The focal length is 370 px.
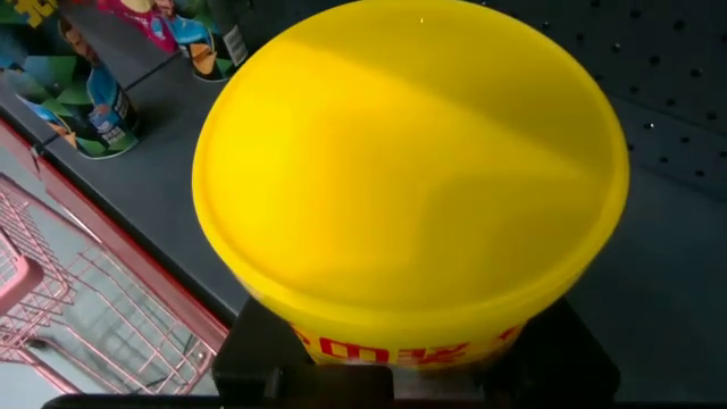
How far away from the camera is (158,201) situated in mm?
317

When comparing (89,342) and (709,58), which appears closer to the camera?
(709,58)

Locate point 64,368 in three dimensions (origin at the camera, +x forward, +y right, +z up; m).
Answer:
(1.120, -0.905, -0.495)

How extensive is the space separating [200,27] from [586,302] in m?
0.392

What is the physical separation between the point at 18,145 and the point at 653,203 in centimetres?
58.6

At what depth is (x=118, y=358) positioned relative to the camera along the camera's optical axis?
1.129 meters

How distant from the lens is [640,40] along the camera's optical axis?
25.6cm

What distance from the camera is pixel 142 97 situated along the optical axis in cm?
39.3

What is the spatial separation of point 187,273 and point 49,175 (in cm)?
20.3

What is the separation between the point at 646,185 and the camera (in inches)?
11.98

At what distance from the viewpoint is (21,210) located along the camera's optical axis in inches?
28.03

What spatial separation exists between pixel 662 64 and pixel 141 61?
50.1 centimetres

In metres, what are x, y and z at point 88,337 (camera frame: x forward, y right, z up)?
(1.161, -0.865, -0.418)

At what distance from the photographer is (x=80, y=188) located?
0.344 meters

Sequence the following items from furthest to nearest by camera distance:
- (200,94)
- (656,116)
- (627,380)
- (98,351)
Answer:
(98,351) → (200,94) → (656,116) → (627,380)

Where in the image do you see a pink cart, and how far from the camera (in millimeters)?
[68,318], 1183 millimeters

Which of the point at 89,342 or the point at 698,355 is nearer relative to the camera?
the point at 698,355

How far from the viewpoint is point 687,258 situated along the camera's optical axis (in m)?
0.271
